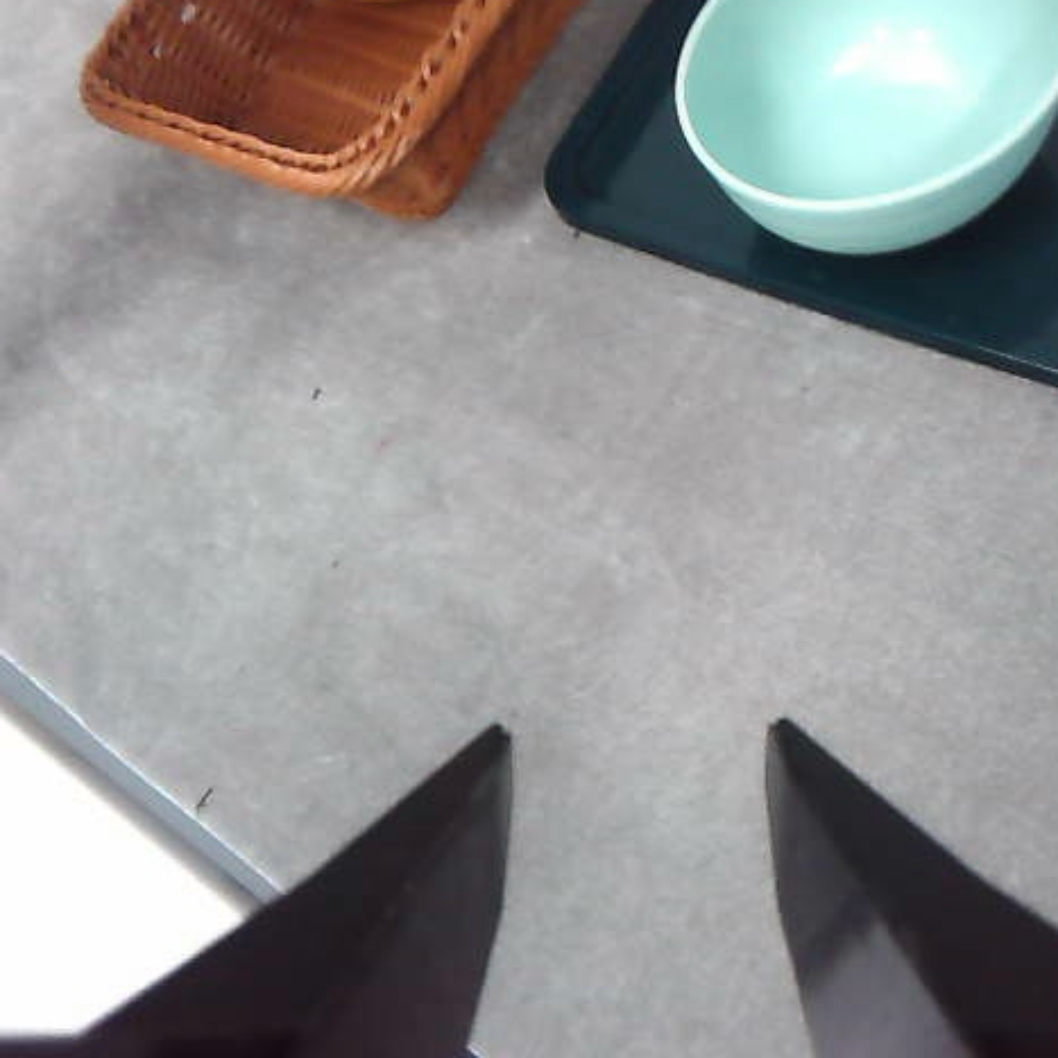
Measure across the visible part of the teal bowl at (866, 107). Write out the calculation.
True size ≈ 10.9 cm
Edge pixels: (678, 112), (1056, 112)
Apparent size = 1056 - 678 = 378 px
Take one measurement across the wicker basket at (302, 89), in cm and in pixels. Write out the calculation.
True size ≈ 18.2 cm
Edge pixels: (82, 94), (515, 94)
Apparent size = 515 - 82 = 433 px
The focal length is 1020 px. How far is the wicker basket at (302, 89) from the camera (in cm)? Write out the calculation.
Distance = focal length · true size / apparent size = 1020 · 18.2 / 433 = 42.9 cm
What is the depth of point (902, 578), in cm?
30.5
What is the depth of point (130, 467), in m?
0.426
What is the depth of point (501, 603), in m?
0.344
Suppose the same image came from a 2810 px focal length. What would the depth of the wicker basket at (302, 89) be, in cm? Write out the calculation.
Distance = focal length · true size / apparent size = 2810 · 18.2 / 433 = 118.1 cm
